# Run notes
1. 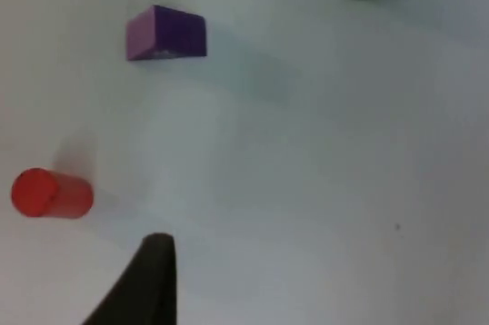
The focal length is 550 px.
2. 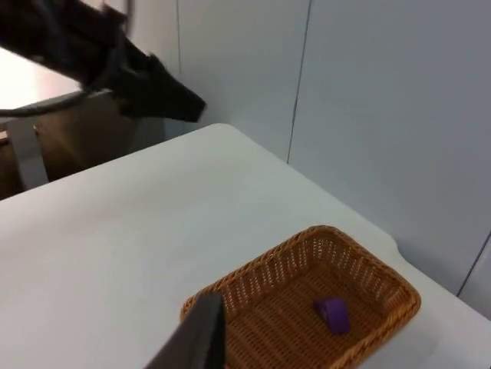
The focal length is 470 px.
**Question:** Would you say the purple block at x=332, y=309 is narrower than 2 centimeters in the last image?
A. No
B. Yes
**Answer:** A

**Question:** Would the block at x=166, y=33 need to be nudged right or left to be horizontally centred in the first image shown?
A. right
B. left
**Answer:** A

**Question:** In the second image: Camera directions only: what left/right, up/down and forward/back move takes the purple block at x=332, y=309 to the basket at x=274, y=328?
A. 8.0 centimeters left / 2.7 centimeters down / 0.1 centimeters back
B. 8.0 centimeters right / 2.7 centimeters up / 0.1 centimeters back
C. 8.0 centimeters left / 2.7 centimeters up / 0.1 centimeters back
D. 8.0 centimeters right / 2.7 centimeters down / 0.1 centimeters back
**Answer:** A

